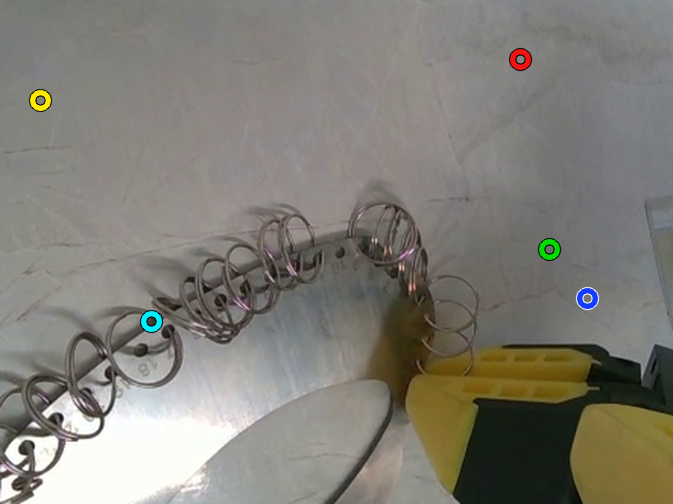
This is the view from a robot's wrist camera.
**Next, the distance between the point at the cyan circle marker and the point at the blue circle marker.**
roughly 23.7 cm

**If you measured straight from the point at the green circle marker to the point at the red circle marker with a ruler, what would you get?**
roughly 9.1 cm

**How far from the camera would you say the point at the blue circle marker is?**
roughly 32.4 cm

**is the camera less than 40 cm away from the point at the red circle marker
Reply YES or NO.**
YES

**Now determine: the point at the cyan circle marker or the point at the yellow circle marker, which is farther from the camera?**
the point at the cyan circle marker

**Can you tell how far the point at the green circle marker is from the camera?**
roughly 29.6 cm

